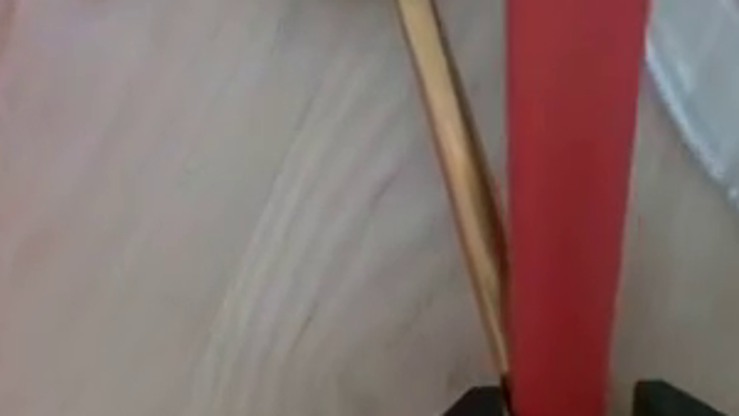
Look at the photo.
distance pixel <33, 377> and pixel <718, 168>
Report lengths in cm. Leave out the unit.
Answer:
11.3
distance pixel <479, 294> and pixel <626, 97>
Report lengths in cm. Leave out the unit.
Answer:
3.5
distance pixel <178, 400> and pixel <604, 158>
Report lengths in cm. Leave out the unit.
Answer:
7.9
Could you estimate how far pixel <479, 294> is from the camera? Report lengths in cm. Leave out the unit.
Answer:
11.0
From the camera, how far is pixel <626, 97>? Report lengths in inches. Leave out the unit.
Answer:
3.5
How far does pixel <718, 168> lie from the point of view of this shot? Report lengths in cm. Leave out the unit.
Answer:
11.6
